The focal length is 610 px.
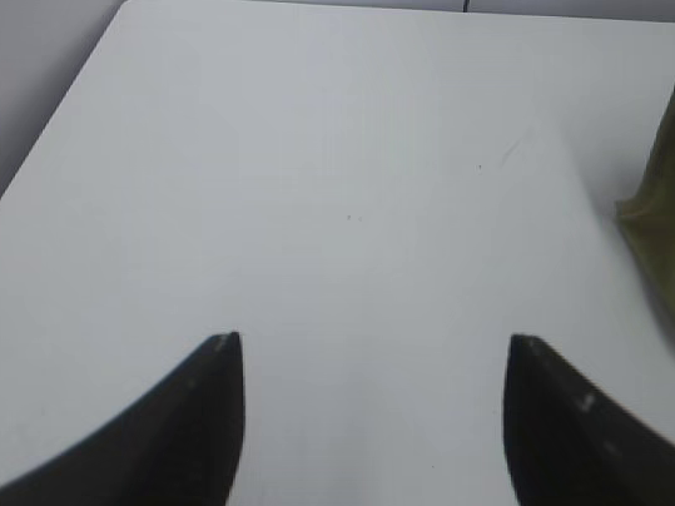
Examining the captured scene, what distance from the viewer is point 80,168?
0.499 m

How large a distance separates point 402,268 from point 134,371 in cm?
18.6

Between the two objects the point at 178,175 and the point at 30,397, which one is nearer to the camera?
the point at 30,397

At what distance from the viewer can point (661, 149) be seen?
39.0cm

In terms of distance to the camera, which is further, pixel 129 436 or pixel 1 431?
pixel 1 431

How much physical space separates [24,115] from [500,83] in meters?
0.438

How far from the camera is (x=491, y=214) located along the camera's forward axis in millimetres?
473

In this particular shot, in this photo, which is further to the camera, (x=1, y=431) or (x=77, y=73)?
(x=77, y=73)

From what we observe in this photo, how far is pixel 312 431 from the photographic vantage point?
1.170ft

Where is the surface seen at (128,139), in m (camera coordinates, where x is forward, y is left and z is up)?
(0.524, 0.176, 0.096)

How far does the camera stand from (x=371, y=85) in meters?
0.586

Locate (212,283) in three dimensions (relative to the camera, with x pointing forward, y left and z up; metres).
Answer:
(0.425, 0.085, -0.021)

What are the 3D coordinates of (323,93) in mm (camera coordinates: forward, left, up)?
(577, 13, 152)

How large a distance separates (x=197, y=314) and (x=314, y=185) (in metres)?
0.145

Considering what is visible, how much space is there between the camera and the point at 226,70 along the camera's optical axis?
1.958 feet

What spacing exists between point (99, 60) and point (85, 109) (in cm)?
8.1

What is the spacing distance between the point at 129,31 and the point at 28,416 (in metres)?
0.428

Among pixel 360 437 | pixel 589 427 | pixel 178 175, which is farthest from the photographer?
pixel 178 175

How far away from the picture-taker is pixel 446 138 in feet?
1.754

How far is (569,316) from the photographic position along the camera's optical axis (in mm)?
411

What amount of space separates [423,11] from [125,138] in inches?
14.40

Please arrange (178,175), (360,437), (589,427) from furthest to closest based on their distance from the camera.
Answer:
(178,175) > (360,437) > (589,427)

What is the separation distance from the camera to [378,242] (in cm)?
45.3
